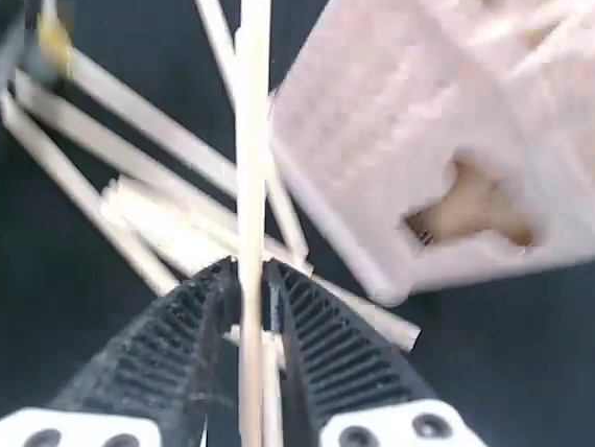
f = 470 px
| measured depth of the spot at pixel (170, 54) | 268 millimeters |
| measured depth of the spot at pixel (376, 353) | 96 millimeters |
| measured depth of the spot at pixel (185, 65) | 270 millimeters |
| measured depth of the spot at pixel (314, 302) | 112 millimeters |
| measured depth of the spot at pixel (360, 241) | 284 millimeters |
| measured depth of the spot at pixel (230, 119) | 273 millimeters |
